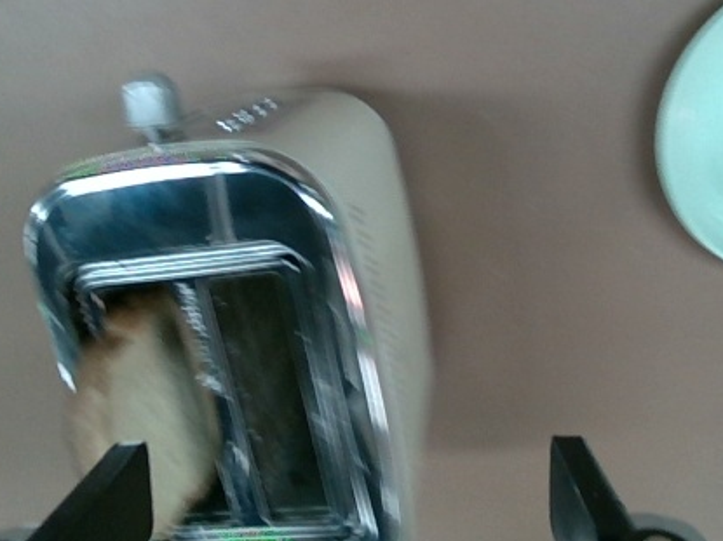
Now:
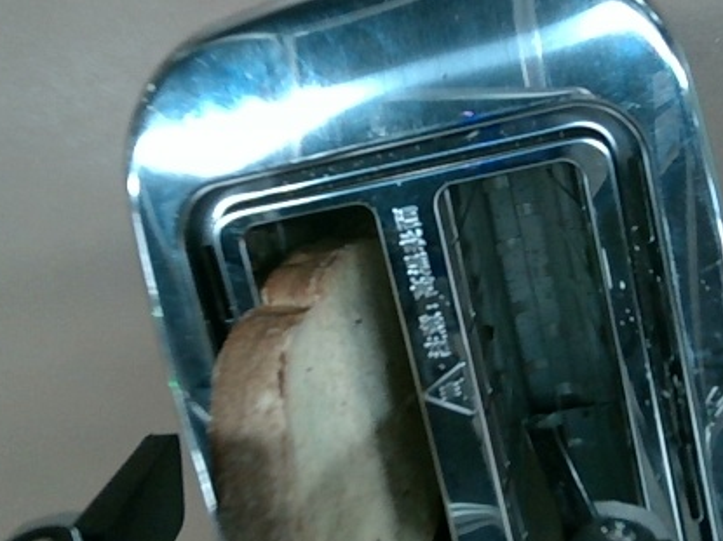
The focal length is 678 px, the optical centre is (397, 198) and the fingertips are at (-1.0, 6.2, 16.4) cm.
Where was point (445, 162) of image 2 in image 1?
[207, 267]
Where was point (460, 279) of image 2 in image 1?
[216, 326]
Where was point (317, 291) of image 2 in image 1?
[135, 330]
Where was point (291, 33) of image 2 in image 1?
[119, 191]
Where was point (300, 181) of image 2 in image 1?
[127, 269]
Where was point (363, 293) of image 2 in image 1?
[159, 332]
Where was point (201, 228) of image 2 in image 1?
[72, 284]
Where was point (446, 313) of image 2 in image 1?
[209, 341]
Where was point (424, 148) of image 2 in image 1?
[195, 260]
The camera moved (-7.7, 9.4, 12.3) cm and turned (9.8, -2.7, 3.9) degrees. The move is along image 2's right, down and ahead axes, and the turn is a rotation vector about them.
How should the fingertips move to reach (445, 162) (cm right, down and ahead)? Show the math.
In image 1: (207, 267)
Lens distortion: small
With the camera's turn undone = (207, 267) rotated by (-9.8, 2.7, -3.9) degrees = (244, 398)
Parallax in y = 398 − 162 = 236 px
Pixels from centre = 398 − 198 = 200 px
Depth = (focal length × move down − pixels from centre × move ahead) ÷ parallax = (678 × 9.4 − 200 × 12.3) ÷ 236 = (6373.2 − 2460) ÷ 236 = 3913.2 ÷ 236 = 16.6 cm
Right of the camera = (x − centre x) × depth ÷ focal length = (445 − 397) × 16.6 ÷ 678 = 1.2 cm
Down from the camera = (y − centre y) × depth ÷ focal length = (162 − 198) × 16.6 ÷ 678 = -0.9 cm
From the fingertips = (right, down, depth) − fingertips = (1.2, -0.9, 16.6) − (-1.0, 6.2, 16.4) = (2.2, -7.1, 0.2) cm
Between the fingers? no
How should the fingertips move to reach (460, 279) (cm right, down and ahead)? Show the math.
In image 1: (216, 326)
Lens distortion: small
With the camera's turn undone = (216, 326) rotated by (-9.8, 2.7, -3.9) degrees = (255, 461)
Parallax in x = 255 − 460 = -205 px
Pixels from centre = 255 − 397 = -142 px
Depth = (focal length × move right − pixels from centre × move ahead) ÷ parallax = (678 × (-7.7) − (-142) × 12.3) ÷ (-205) = (-5220.6 − (-1746.6)) ÷ (-205) = -3474 ÷ (-205) = 16.9 cm
Right of the camera = (x − centre x) × depth ÷ focal length = (460 − 397) × 16.9 ÷ 678 = 1.6 cm
Down from the camera = (y − centre y) × depth ÷ focal length = (279 − 198) × 16.9 ÷ 678 = 2.0 cm
From the fingertips = (right, down, depth) − fingertips = (1.6, 2.0, 16.9) − (-1.0, 6.2, 16.4) = (2.6, -4.2, 0.5) cm
Between the fingers? no
